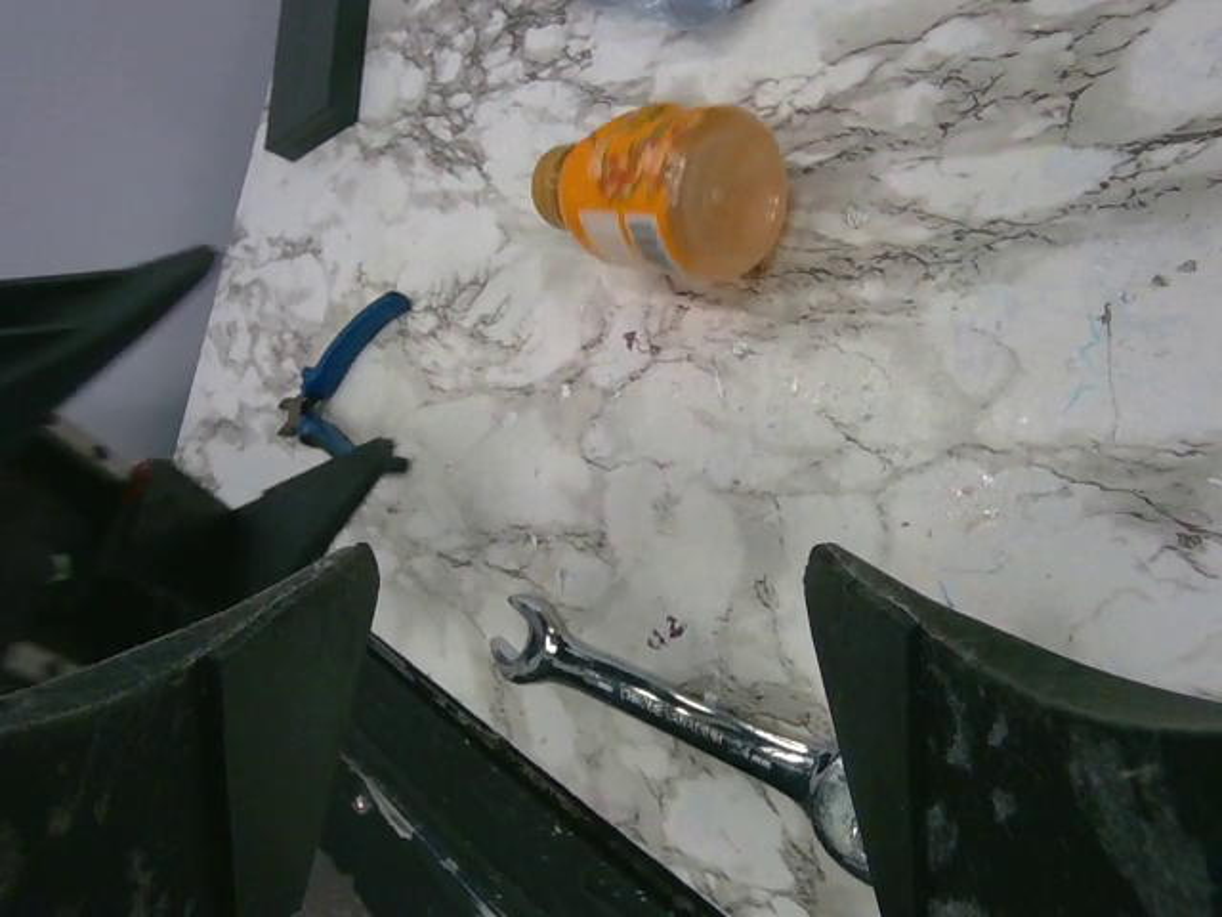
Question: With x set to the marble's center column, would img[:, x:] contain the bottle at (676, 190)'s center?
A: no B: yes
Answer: A: no

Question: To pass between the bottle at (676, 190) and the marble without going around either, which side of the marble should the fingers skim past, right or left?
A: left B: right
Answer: A: left

